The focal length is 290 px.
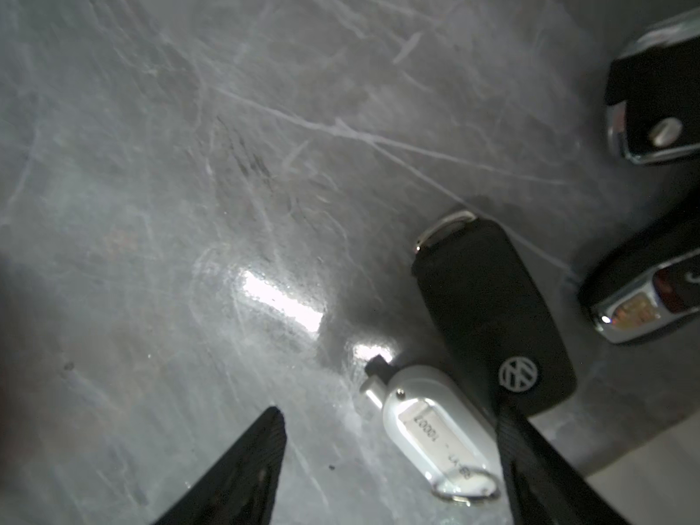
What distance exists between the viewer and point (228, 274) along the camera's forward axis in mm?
116

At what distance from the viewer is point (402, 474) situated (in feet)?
0.406

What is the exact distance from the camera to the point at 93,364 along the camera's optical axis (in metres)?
0.136

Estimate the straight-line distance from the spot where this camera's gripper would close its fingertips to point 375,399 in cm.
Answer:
1.6

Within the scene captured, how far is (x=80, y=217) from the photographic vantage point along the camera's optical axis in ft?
0.396

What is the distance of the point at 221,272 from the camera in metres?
0.116

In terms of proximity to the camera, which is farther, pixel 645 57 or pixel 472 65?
pixel 472 65

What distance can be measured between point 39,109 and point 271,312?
0.338 feet

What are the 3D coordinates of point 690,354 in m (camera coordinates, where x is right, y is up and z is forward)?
(0.119, -0.030, 0.091)

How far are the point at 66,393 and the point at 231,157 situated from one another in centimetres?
12.4

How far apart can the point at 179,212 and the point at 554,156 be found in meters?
0.129

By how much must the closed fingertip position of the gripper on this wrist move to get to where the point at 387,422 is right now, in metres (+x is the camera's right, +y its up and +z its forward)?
(0.003, -0.005, 0.011)

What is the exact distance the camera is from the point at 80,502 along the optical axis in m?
0.156

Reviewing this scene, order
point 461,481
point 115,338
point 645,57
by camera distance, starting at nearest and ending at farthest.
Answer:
point 645,57 → point 461,481 → point 115,338

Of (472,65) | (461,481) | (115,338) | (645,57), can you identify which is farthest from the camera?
(115,338)

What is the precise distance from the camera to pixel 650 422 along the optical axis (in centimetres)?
9.9

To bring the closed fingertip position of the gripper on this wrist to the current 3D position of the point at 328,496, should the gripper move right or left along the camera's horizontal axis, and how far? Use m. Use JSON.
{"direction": "left", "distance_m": 0.019}

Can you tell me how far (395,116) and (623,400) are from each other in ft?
0.412

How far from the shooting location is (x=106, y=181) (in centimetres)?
11.5

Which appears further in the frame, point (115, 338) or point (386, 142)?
point (115, 338)

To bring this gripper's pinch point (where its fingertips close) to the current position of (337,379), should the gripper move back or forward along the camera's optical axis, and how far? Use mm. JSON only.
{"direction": "forward", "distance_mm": 23}

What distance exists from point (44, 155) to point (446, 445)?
0.174 m

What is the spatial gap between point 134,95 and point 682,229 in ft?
0.578

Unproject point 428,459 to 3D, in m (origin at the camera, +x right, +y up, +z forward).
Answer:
(0.029, -0.067, 0.106)

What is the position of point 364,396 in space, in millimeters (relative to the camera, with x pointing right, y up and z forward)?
(7, -49, 117)

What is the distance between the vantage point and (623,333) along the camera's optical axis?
0.083m
